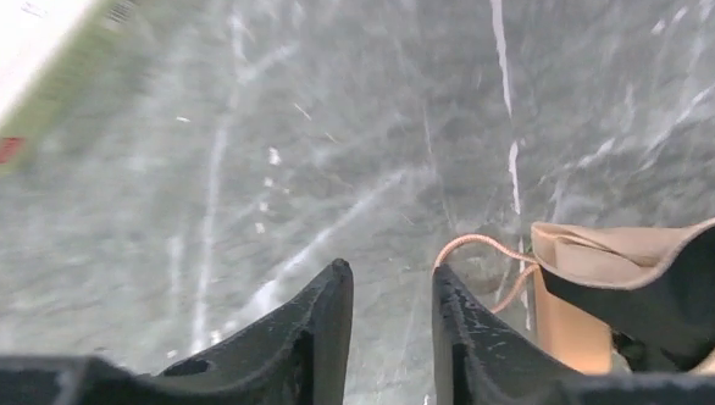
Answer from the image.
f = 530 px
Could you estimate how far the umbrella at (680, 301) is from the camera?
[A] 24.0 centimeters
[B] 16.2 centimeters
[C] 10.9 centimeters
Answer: B
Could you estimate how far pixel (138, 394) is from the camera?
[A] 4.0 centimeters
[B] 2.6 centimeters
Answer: A
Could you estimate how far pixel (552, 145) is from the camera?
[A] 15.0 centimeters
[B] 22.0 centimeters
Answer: B
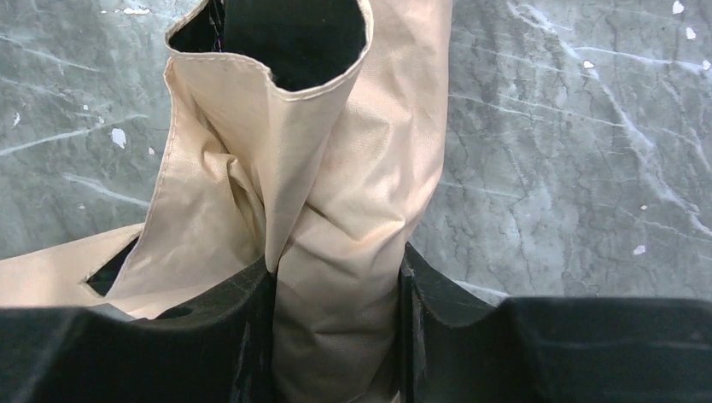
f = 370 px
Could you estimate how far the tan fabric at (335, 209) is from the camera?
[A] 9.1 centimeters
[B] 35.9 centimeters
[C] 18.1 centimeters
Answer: A
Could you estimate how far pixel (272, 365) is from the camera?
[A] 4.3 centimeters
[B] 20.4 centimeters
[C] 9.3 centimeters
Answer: C
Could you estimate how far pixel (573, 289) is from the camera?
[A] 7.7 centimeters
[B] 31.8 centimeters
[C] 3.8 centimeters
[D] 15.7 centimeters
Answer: D
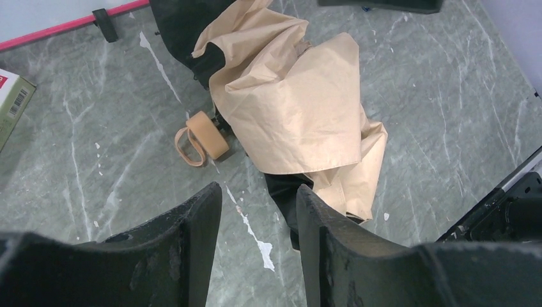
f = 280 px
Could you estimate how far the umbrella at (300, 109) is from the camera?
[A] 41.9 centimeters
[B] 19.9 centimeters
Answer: B
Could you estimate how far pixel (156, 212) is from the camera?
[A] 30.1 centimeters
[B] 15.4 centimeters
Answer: A
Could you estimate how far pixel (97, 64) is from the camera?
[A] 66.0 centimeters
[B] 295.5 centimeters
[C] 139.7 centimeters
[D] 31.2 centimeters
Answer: D
